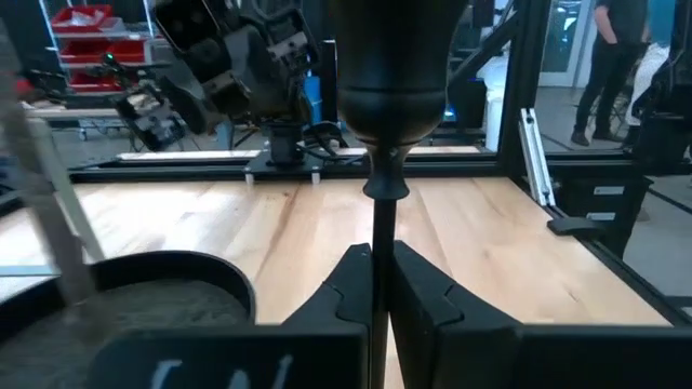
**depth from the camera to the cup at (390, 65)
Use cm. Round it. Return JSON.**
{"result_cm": 7}

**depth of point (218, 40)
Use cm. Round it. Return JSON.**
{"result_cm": 30}

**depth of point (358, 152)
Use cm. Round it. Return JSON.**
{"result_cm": 64}

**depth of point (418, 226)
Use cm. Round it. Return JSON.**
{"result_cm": 42}

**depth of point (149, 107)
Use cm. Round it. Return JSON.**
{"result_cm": 31}

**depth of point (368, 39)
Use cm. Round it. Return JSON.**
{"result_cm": 7}

